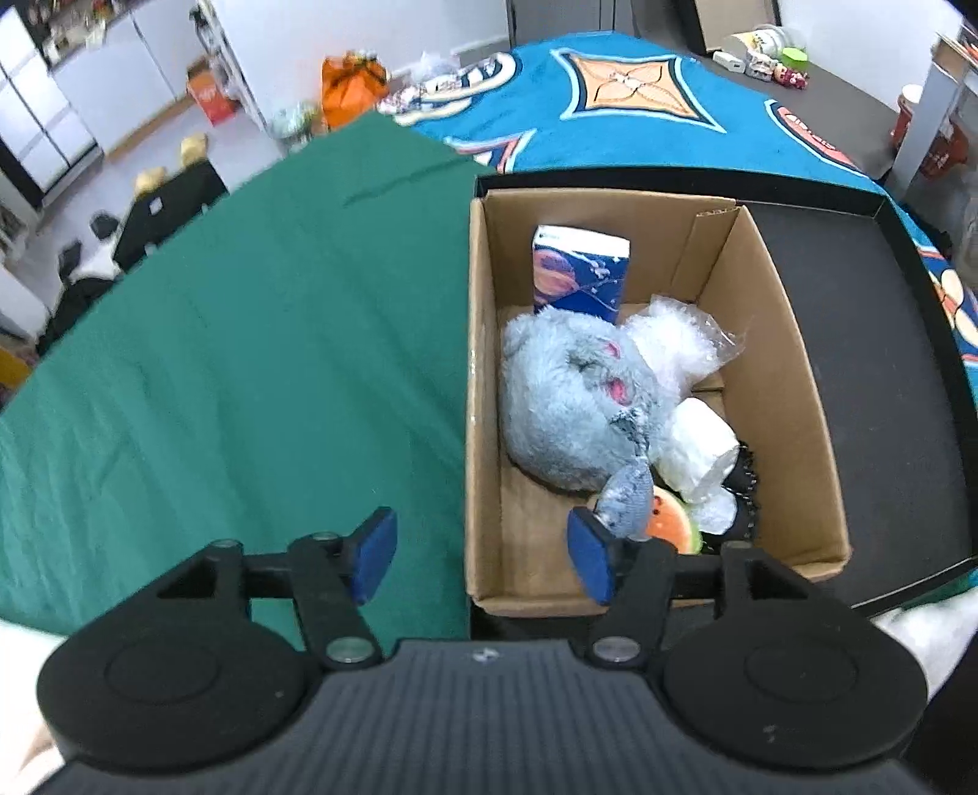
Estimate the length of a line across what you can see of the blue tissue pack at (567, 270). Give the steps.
Physical size ≈ 5.0 cm
Opposite edges: (532, 264), (624, 280)
Size in pixels = √((624 - 532)² + (280 - 264)²) = 93 px
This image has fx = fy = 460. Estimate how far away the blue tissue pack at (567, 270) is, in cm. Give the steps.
Distance from the camera = focal length · physical size / size in pixels = 460 · 5.0 / 93 = 24.7 cm
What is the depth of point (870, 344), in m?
0.262
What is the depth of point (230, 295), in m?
0.363
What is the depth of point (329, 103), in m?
1.033
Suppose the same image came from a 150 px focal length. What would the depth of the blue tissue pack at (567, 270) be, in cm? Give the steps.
Distance from the camera = focal length · physical size / size in pixels = 150 · 5.0 / 93 = 8.1 cm
